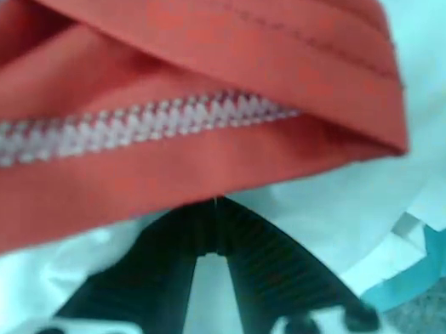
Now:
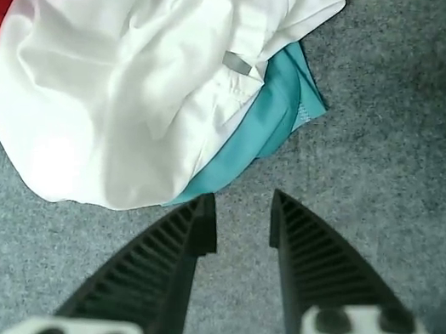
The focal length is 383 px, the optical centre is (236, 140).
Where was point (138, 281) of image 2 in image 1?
on the gripper
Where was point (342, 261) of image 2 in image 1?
on the gripper
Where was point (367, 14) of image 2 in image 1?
out of view
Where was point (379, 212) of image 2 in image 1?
out of view
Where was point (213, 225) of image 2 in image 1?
on the gripper
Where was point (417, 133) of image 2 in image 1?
out of view
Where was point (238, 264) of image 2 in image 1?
out of view
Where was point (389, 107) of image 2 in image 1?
out of view
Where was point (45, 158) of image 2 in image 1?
out of view
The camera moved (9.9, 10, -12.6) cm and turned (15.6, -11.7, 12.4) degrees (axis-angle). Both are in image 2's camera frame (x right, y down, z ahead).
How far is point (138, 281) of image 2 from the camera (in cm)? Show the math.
Same point in image 1: it moves with the camera, so can't triangulate
Depth by eye: about 9.0 cm
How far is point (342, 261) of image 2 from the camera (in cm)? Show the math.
Same point in image 1: it moves with the camera, so can't triangulate
Depth by eye: about 9.7 cm
